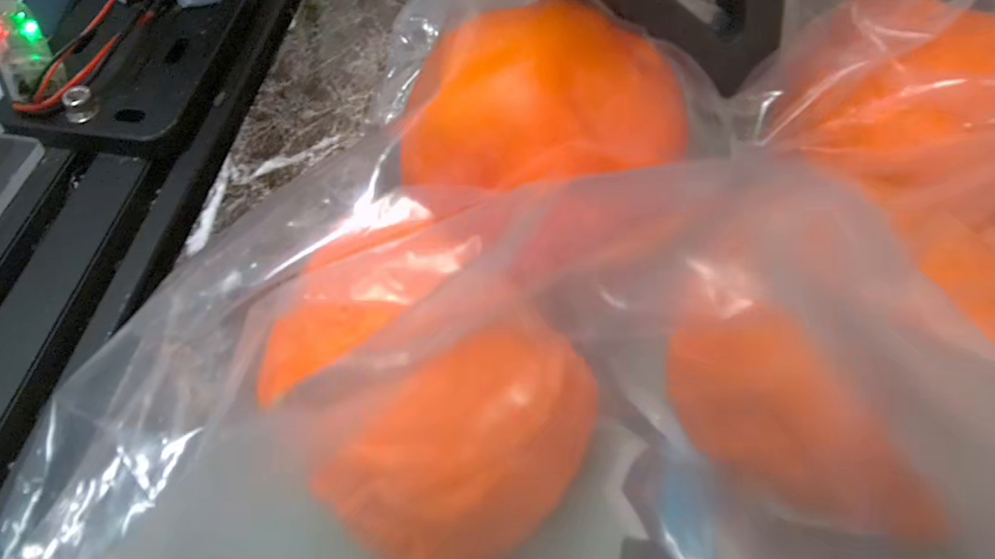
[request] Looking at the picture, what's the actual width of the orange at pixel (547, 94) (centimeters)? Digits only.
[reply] 4.2
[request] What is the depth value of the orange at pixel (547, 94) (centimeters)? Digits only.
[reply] 13.7
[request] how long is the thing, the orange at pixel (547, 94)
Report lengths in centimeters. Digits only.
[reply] 6.5
